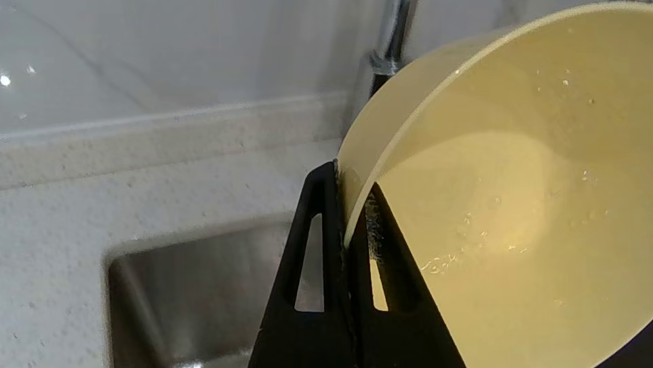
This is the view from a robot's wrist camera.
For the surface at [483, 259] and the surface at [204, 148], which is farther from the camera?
surface at [204, 148]

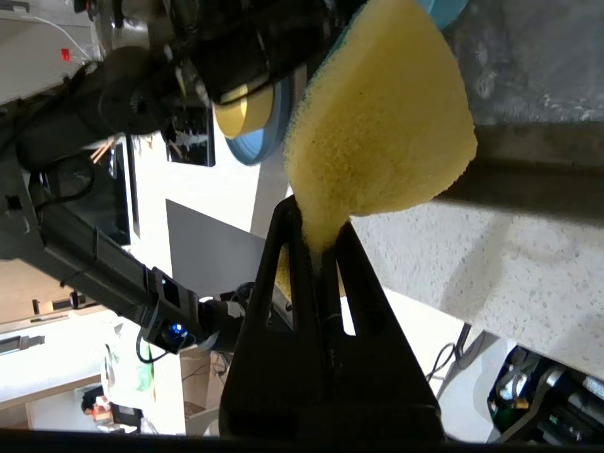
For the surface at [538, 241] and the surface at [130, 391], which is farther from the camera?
surface at [130, 391]

